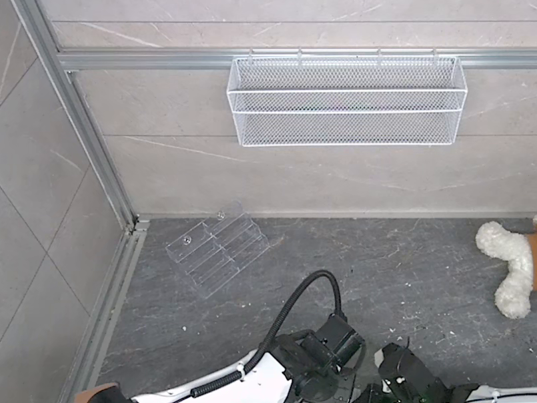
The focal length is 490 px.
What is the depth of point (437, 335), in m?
1.016
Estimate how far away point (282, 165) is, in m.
1.165
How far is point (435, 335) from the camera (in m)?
1.015
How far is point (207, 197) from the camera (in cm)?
121.6
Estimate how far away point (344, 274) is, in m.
1.121
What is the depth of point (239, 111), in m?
0.898
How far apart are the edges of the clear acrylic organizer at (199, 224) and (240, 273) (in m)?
0.143
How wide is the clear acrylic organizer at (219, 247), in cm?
19.6
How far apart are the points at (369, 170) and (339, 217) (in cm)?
14.8
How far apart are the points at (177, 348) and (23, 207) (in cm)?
38.3
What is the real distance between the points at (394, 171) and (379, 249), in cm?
19.3
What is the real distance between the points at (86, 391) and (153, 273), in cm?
29.1
